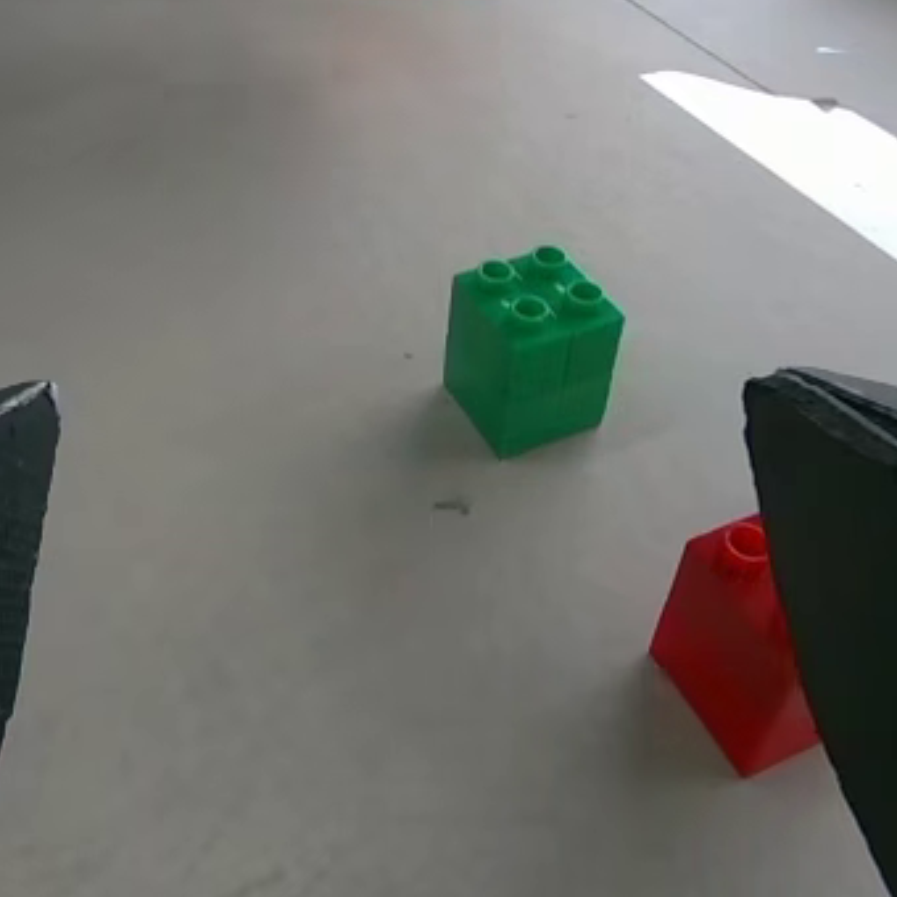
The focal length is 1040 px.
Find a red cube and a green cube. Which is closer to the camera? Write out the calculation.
Red cube: at (721, 637), depth ≈ 18.7 cm
Green cube: at (534, 328), depth ≈ 23.7 cm
Compare the depths: 18.7 < 23.7
Closer to the camera: red cube
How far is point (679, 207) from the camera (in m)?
0.340
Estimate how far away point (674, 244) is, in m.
0.324
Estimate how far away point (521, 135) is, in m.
0.377
